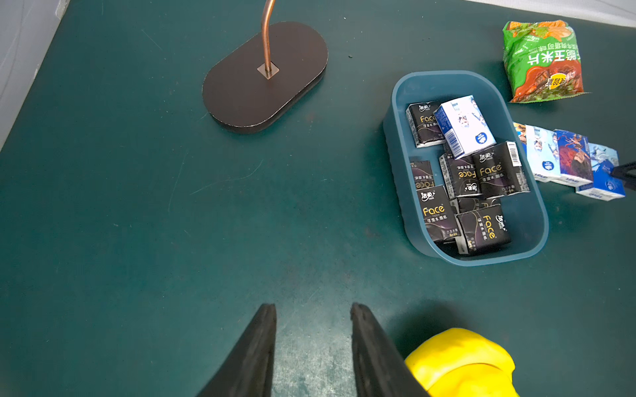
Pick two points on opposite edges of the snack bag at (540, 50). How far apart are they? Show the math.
Actual span ≈ 12.0 cm
Opposite edges: (537, 23), (546, 100)
Span in the image = sqrt((546 - 537)^2 + (100 - 23)^2) = 78 px
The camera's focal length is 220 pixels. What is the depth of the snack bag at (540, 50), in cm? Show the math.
Depth = focal length * actual span / span in the image = 220 * 12.0 / 78 = 33.8 cm
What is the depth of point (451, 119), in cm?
30.2
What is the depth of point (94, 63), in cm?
33.7
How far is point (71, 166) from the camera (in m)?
0.294
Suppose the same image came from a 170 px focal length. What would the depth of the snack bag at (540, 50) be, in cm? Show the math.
Depth = focal length * actual span / span in the image = 170 * 12.0 / 78 = 26.2 cm
